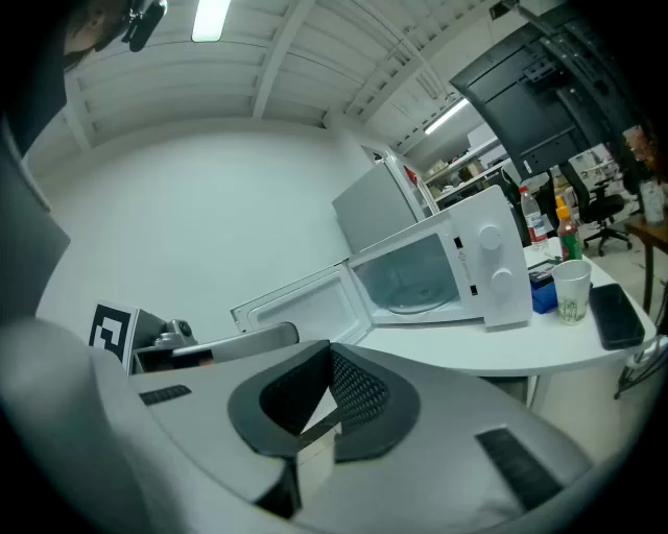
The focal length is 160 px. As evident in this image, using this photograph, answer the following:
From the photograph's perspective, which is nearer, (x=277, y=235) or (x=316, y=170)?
(x=277, y=235)

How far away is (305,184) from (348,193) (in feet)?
1.472

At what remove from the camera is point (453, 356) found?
234 millimetres

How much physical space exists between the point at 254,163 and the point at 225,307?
1139 millimetres

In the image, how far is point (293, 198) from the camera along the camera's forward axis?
1201 mm

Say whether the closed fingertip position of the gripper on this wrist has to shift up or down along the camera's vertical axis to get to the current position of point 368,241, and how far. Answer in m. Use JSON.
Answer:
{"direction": "up", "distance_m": 0.216}

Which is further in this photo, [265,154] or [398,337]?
[265,154]

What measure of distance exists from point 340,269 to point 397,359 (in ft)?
1.414

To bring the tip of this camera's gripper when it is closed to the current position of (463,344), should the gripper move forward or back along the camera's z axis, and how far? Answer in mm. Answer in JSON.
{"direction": "forward", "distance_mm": 139}

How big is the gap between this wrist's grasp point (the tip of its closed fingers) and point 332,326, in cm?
36.8

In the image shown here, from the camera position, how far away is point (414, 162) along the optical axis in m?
2.922

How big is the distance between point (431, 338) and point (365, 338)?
211mm

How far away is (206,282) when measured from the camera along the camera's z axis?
74.0cm

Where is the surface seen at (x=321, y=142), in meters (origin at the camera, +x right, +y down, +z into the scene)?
(-0.132, -1.518, 1.682)

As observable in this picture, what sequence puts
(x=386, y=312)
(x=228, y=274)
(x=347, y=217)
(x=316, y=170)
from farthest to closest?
(x=316, y=170)
(x=347, y=217)
(x=228, y=274)
(x=386, y=312)

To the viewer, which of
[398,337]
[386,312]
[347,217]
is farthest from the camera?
[347,217]

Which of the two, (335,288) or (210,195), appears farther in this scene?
(210,195)

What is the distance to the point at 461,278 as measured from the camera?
0.280 m

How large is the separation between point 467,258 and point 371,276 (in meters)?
0.345

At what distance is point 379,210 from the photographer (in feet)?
3.266

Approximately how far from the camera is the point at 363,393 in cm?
6.6

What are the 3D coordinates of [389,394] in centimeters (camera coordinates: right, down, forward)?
(2.3, 5.2, 5.0)

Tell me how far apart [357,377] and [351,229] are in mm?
1171

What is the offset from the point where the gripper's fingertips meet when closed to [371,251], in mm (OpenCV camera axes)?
(116, -88, 335)

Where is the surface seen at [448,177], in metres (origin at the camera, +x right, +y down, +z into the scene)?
(2.501, -1.871, 2.722)

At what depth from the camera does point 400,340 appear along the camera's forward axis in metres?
0.382

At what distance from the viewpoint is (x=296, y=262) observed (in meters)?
1.061
